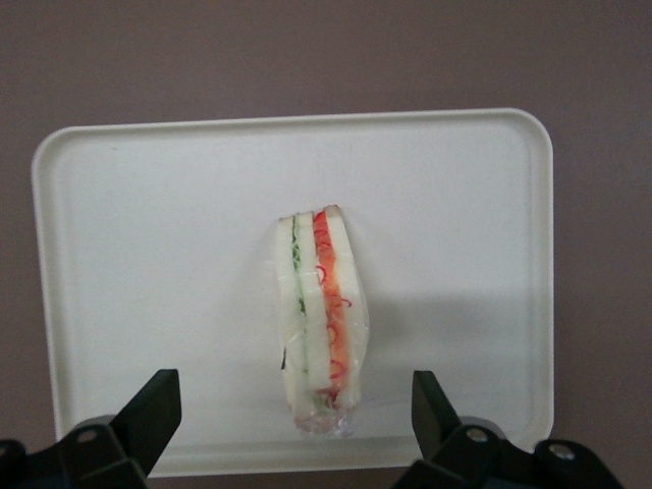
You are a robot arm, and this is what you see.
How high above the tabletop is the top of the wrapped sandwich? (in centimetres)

Its top is 7.8 cm up.

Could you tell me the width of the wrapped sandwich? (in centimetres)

Something like 5.2 cm.

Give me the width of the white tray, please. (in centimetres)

About 27.1 cm, judging by the image.

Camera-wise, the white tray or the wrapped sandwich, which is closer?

Going with the wrapped sandwich.

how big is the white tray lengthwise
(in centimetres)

38.4 cm, roughly.

